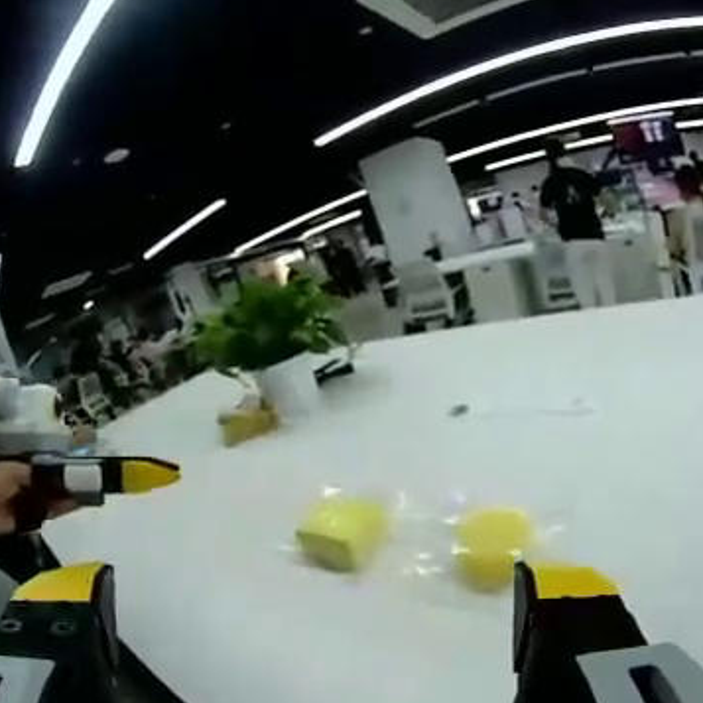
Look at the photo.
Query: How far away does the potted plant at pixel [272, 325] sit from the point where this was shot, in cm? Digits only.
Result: 92.6
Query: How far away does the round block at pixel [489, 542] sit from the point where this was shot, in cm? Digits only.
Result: 32.3
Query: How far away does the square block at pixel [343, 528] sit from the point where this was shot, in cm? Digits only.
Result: 42.1
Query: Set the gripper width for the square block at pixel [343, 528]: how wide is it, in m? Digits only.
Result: 0.096
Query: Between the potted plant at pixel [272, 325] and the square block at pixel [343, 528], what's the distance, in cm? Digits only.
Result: 59.4
